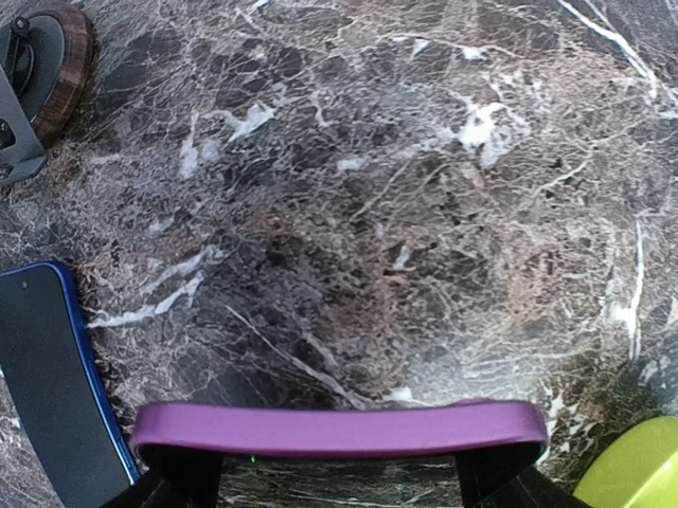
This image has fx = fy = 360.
1. Tell me the distance between the camera and the spot at pixel <578, 22>.
0.126 m
2. Estimate the camera's range to the spot at pixel <356, 284>.
0.136 m
3. Okay, the spot at pixel <153, 441> versus the spot at pixel <410, 240>: which one's closer to the camera?
The spot at pixel <153, 441>
4. For the log: distance between the spot at pixel <356, 284> and the spot at pixel <378, 395>?
0.047 m
